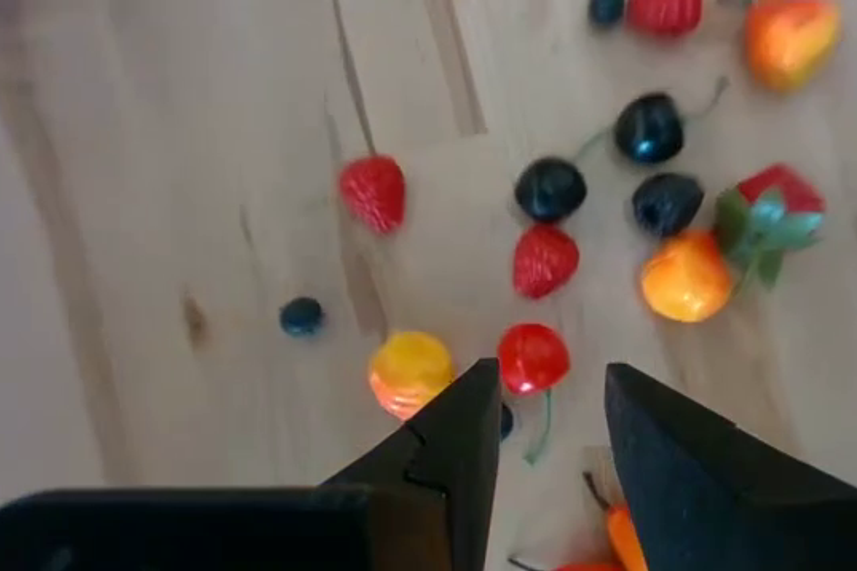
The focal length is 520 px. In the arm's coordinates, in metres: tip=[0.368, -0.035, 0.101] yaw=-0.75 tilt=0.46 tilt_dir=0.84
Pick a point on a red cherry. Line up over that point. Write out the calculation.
Red cherry: pixel (532, 358)
Where the gripper would land: (539, 368)
Error right in the picture ~ -0.002 m
Error up in the picture ~ 0.004 m
Picture right, in the arm's axes = (cos(yaw), sin(yaw)) = (cos(-0.75), sin(-0.75)) = (0.732, -0.682)
Picture up, in the arm's axes = (-sin(yaw), cos(yaw)) = (0.682, 0.732)
Move = error right * picture right + error up * picture up = -0.002 * (0.732, -0.682) + 0.004 * (0.682, 0.732) = (0.001, 0.004) m
Target = tip + move = (0.368, -0.035) + (0.001, 0.004) = (0.369, -0.031) m
Distance to move = sqrt(0.001**2 + 0.004**2) = 0.004 m
Lined up already (within 0.02 m)? 0.004 < 0.02, so yes
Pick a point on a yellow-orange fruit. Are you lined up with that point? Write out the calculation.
Yellow-orange fruit: pixel (410, 370)
Where the gripper would land: (539, 368)
Error right in the picture ~ -0.043 m
Error up in the picture ~ -0.001 m
Picture right, in the arm's axes = (cos(yaw), sin(yaw)) = (cos(-0.75), sin(-0.75)) = (0.732, -0.682)
Picture up, in the arm's axes = (-sin(yaw), cos(yaw)) = (0.682, 0.732)
Move = error right * picture right + error up * picture up = -0.043 * (0.732, -0.682) + (-0.001) * (0.682, 0.732) = (-0.032, 0.029) m
Target = tip + move = (0.368, -0.035) + (-0.032, 0.029) = (0.336, -0.006) m
Distance to move = sqrt((-0.032)**2 + 0.029**2) = 0.043 m
Lined up (within 0.02 m)? 0.043 >= 0.02, so no
